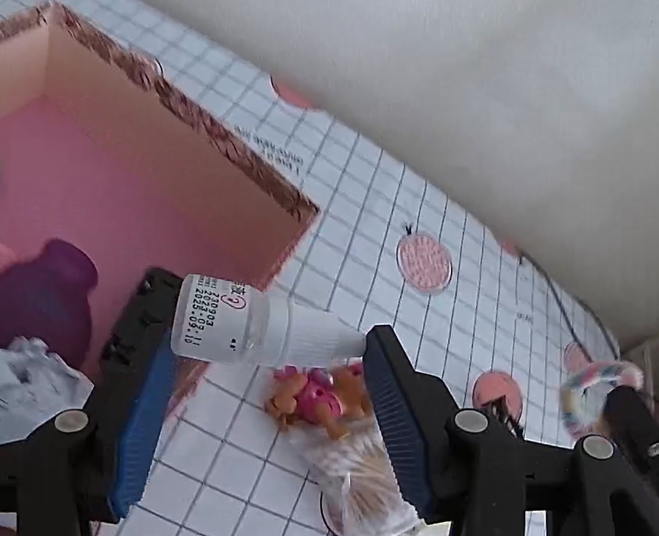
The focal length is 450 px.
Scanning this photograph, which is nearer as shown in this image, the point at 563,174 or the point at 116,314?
the point at 116,314

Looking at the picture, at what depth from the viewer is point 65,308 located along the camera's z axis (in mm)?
179

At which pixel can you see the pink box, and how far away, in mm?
[187,112], 240 mm

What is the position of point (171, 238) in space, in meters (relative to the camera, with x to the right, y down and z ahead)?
(-0.104, -0.018, 0.286)

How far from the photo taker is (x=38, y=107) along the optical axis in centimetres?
26.9

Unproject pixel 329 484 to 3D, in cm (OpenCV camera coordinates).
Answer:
(0.3, 13.3, 25.7)

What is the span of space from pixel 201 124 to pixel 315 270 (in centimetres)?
14.4

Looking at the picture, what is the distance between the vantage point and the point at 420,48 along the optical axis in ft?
1.371

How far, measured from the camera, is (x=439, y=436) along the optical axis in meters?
0.081

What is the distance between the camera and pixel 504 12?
0.365m

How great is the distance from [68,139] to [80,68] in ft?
0.180

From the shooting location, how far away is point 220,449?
0.804 ft

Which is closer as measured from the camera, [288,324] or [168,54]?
[288,324]

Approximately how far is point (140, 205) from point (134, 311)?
8.8 cm

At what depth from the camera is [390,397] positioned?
0.100 metres

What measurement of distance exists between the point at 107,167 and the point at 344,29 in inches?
11.18

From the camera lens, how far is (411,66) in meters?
0.434

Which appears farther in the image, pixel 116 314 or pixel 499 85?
pixel 499 85
